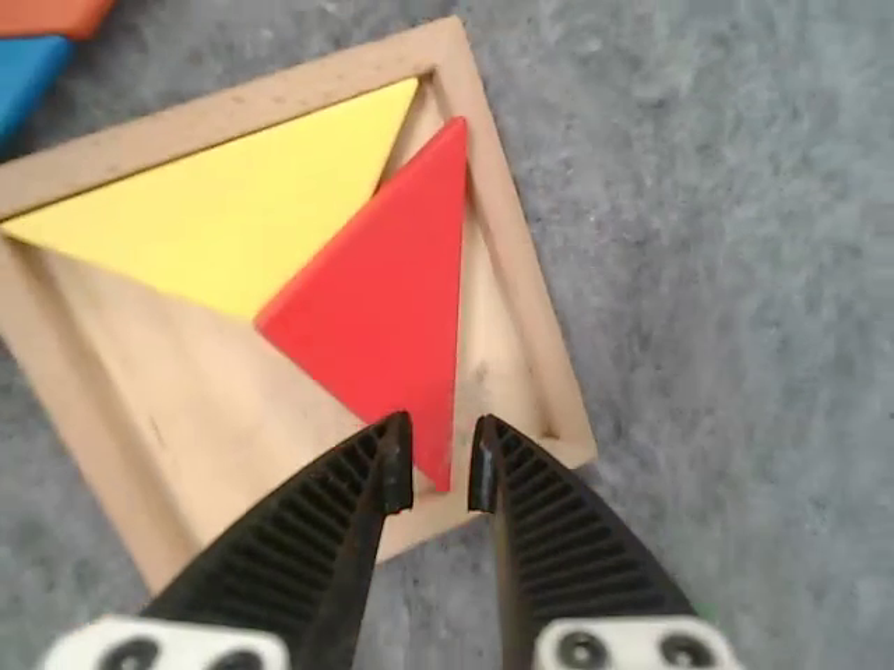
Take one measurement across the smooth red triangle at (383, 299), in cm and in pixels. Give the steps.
Actual size: about 4.6 cm
Edge pixels: (275, 294), (460, 304)
Size in the image = sqrt((460 - 275)^2 + (304 - 294)^2) = 185 px
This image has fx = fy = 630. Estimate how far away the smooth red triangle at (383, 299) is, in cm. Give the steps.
Depth = focal length * actual size / size in the image = 630 * 4.6 / 185 = 15.7 cm
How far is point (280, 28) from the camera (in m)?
0.15
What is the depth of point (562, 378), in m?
0.18
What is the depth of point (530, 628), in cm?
7.8
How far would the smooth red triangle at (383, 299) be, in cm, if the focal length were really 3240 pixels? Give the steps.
Depth = focal length * actual size / size in the image = 3240 * 4.6 / 185 = 80.6 cm
